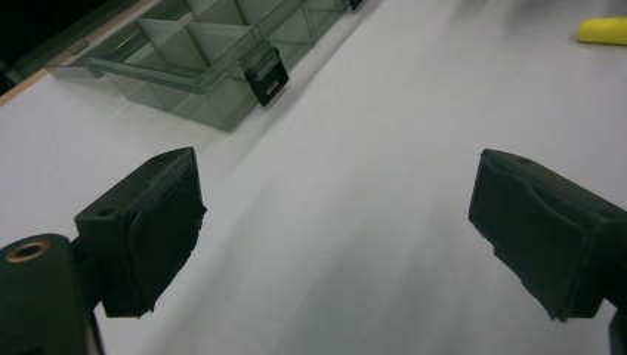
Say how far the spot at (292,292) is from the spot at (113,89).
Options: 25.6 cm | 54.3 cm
25.6 cm
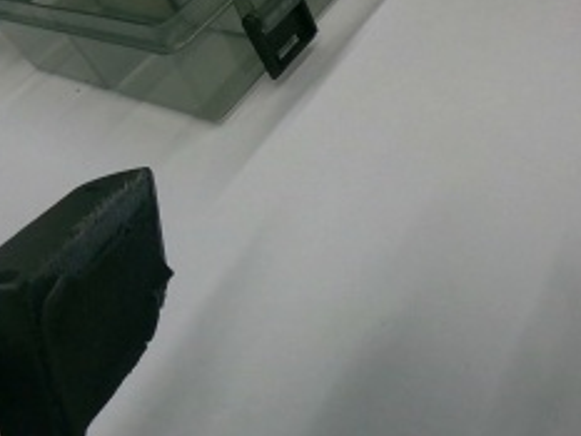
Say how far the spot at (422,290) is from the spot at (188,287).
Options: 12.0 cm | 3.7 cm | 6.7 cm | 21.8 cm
6.7 cm
